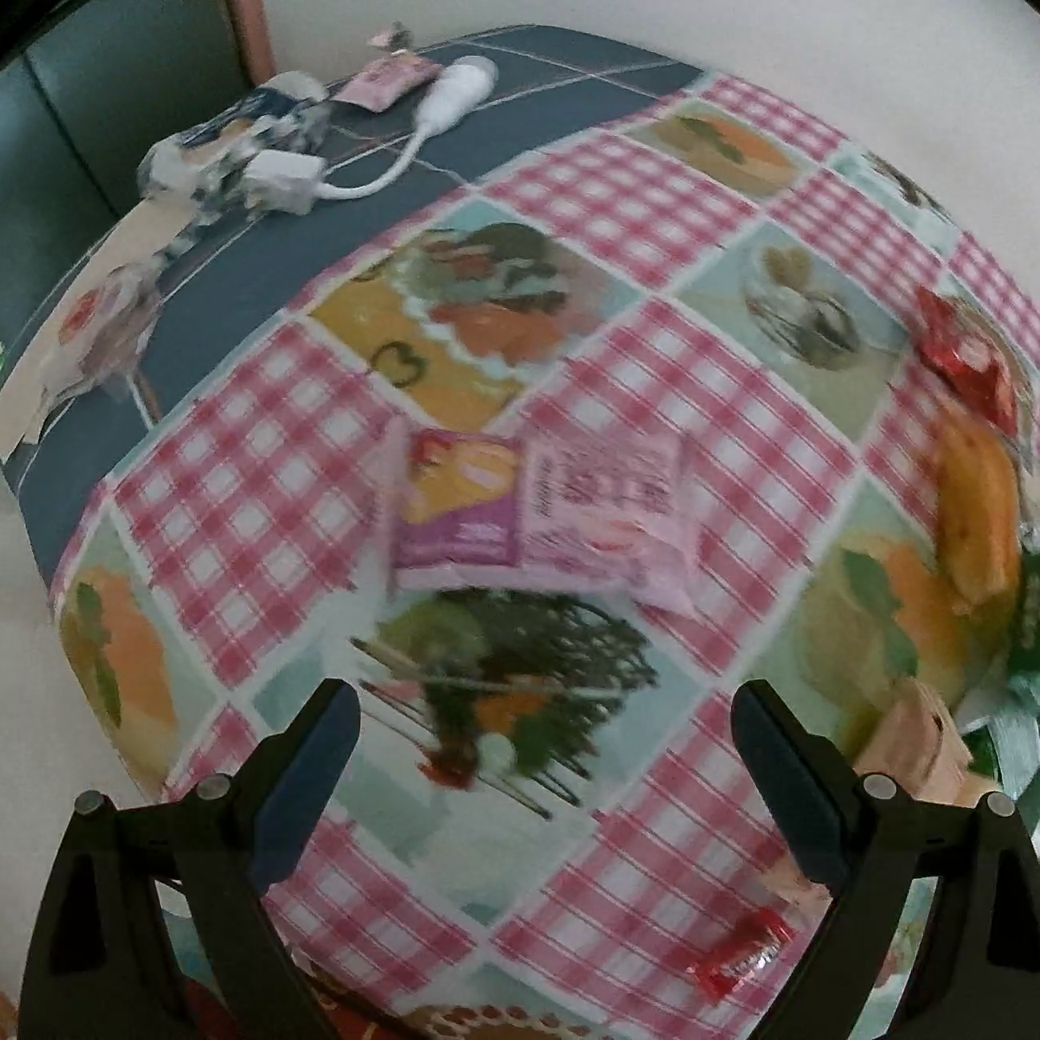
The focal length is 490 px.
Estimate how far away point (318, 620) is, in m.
0.158
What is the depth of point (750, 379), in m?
0.193
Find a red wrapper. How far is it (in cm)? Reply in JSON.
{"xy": [759, 937], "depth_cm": 13.3}
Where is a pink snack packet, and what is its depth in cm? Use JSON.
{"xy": [537, 514], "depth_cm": 13.6}
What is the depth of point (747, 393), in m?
0.191
